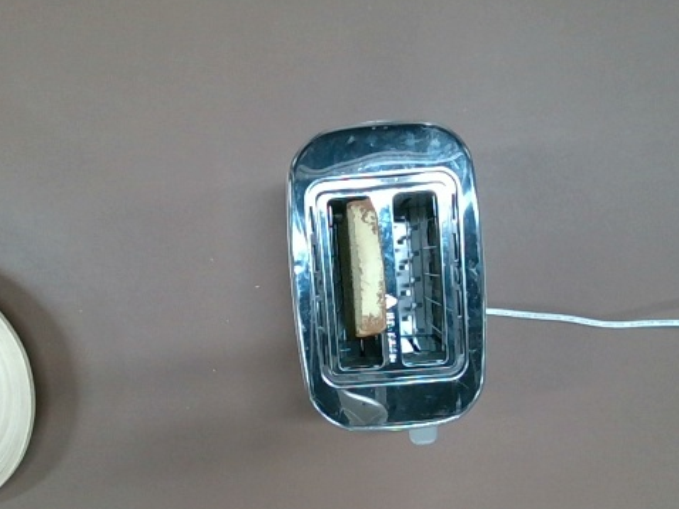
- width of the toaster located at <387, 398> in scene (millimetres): 155
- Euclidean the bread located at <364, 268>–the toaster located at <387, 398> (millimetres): 115
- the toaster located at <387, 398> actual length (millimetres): 245
